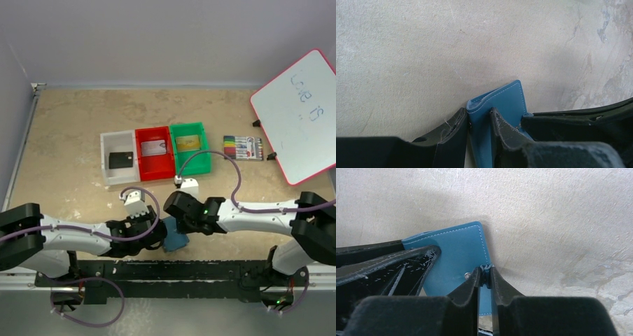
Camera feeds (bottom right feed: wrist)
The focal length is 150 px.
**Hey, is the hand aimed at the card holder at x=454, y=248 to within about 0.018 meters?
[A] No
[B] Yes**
[A]

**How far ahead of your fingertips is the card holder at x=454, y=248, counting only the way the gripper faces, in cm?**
1.4 centimeters

